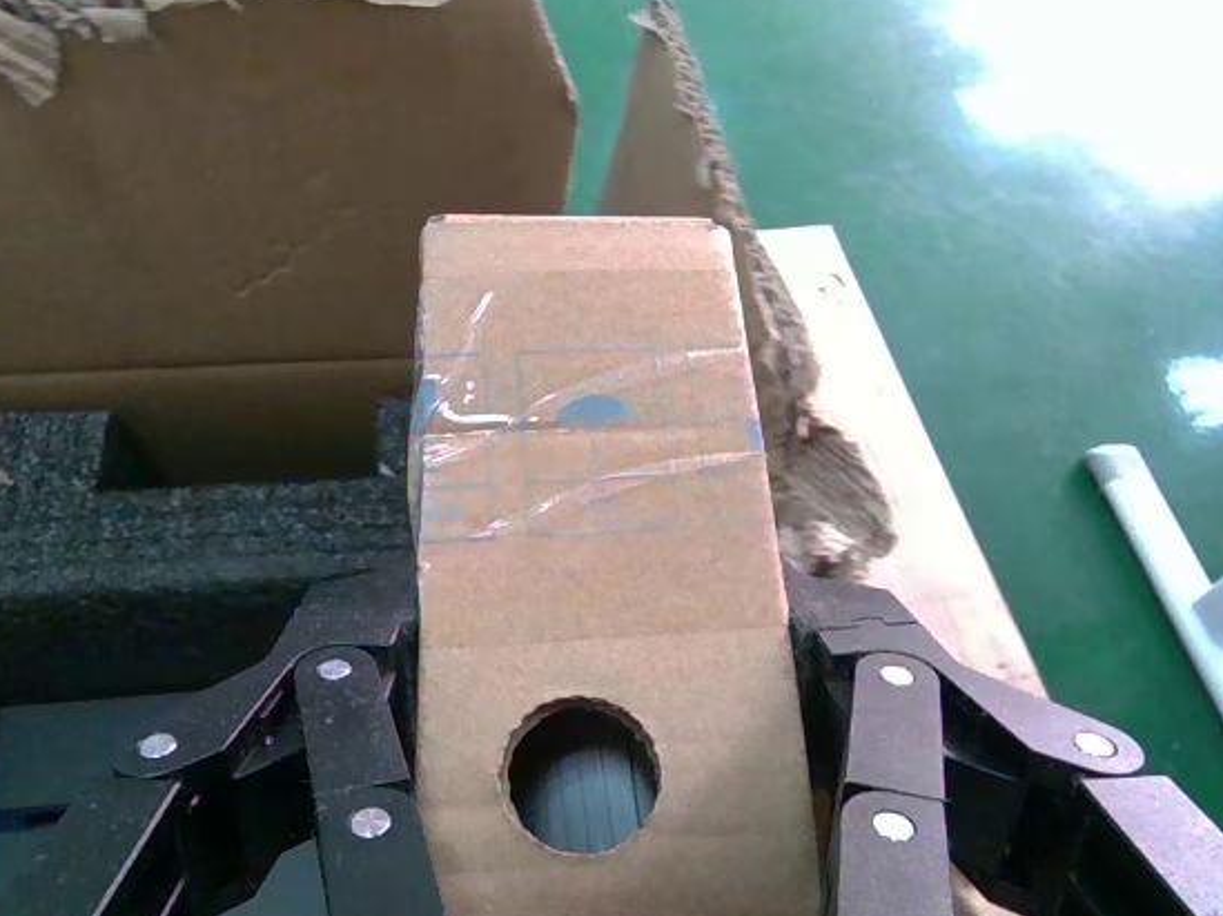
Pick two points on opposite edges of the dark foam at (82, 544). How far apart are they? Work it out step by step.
Physical size ≈ 11.1 cm
Edges: (26, 414), (146, 692)
Size in the image = √((146 − 26)² + (692 − 414)²) = 303 px
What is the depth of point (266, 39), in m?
0.254
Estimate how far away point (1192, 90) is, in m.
1.785
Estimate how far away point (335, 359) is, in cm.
35.5
